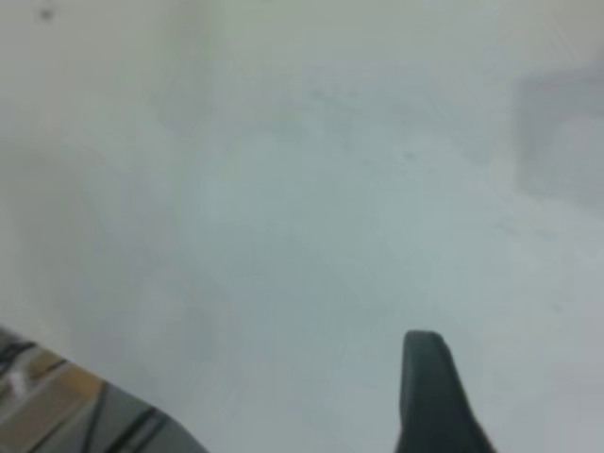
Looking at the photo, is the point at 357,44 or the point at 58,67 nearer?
the point at 357,44

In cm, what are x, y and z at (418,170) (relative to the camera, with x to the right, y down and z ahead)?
(4.4, -2.2, 20.7)

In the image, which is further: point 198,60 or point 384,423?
point 384,423

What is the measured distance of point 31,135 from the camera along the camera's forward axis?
0.303 metres

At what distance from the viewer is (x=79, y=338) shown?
378 mm

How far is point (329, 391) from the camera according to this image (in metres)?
0.288

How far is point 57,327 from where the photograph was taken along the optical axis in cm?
38.5

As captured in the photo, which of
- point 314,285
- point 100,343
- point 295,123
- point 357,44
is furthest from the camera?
point 100,343

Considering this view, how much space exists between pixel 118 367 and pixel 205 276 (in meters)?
0.125

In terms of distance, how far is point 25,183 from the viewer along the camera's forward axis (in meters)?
0.325

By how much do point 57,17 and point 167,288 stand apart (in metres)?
0.141

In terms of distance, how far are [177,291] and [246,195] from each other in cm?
8.3

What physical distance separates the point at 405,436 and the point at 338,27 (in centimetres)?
14.8

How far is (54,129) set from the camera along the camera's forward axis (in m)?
0.291

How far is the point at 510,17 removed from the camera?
0.555ft

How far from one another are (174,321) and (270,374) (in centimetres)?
6.2

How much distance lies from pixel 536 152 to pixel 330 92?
73mm

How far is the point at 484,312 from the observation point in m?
0.224

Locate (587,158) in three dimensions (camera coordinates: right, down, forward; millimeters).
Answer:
(89, -23, 178)

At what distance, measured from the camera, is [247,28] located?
0.696ft

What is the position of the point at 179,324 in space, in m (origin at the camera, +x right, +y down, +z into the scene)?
(-0.065, 0.052, 0.319)

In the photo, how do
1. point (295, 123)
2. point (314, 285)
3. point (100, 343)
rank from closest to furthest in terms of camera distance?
1. point (295, 123)
2. point (314, 285)
3. point (100, 343)

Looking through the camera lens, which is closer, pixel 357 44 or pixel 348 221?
pixel 357 44
